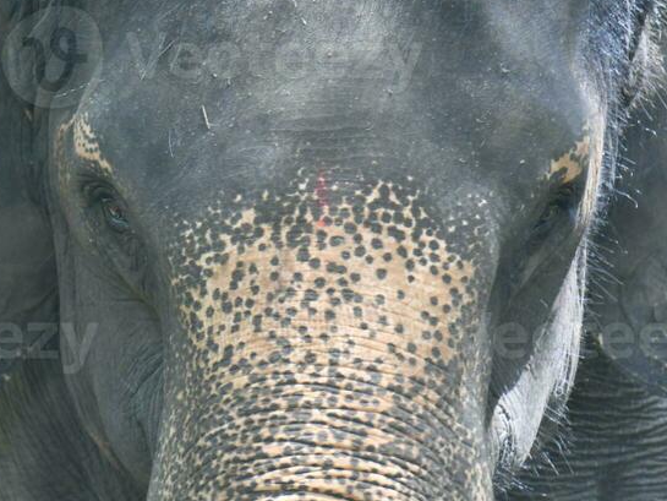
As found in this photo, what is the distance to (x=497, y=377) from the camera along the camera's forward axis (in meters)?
4.70

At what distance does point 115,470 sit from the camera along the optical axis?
18.7 feet

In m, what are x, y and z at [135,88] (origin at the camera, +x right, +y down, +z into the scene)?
(-0.20, -0.16, 4.58)

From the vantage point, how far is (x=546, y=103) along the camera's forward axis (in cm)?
451

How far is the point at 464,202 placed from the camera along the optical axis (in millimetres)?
4356

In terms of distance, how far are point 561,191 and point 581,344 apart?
1126 mm

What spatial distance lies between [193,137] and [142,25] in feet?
1.05

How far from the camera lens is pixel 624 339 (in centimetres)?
559

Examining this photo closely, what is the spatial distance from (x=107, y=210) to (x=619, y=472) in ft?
4.31

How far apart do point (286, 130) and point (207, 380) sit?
25 cm

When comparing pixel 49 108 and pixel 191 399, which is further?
pixel 49 108

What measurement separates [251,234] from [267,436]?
24 cm

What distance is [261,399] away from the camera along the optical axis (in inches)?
163

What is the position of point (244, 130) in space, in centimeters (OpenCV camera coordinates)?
(-8, -11, 436)

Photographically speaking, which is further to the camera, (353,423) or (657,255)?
(657,255)

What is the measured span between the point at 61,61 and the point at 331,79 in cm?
84

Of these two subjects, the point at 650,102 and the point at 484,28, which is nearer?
the point at 484,28

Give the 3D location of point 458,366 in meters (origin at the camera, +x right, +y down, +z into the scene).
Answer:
(0.12, 0.11, 4.29)

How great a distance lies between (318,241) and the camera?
4.21 metres

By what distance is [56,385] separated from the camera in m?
5.95

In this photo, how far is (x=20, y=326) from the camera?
5754 mm
